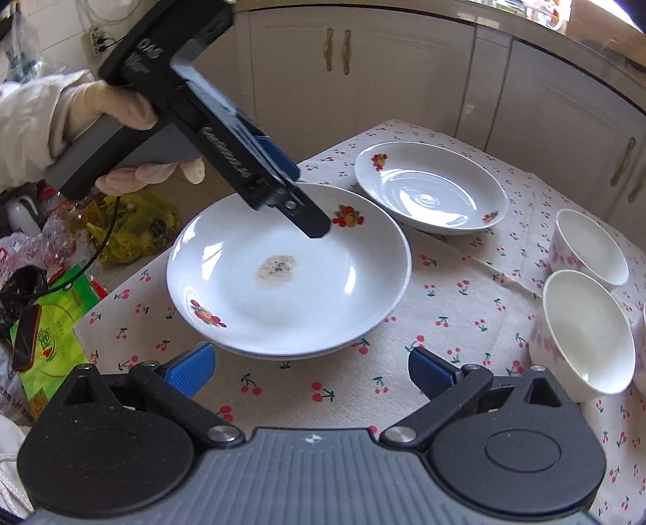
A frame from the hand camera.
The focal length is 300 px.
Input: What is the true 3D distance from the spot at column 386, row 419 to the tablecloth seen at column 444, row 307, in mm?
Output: 105 mm
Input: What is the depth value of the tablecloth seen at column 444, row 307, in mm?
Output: 225 mm
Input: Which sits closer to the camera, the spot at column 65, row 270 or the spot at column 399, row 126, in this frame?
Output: the spot at column 399, row 126
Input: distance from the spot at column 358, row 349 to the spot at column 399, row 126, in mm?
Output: 428 mm
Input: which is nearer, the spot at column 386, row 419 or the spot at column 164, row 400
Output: the spot at column 164, row 400
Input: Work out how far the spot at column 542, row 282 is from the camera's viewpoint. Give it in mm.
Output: 241 mm
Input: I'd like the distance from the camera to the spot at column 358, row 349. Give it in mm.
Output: 203 mm
